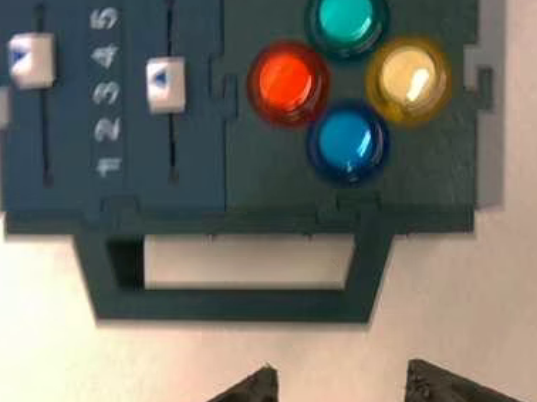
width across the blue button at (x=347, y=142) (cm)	2.9
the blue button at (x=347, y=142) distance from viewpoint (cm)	23.2
